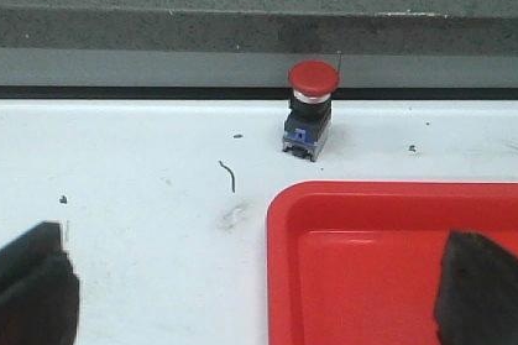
Operator: What's the camera's distance to the red button? No need to be exact.
Robot: 45 centimeters
Operator: Judging by the image, how wide do you think the red button is? No need to be exact.
Robot: 4 centimeters
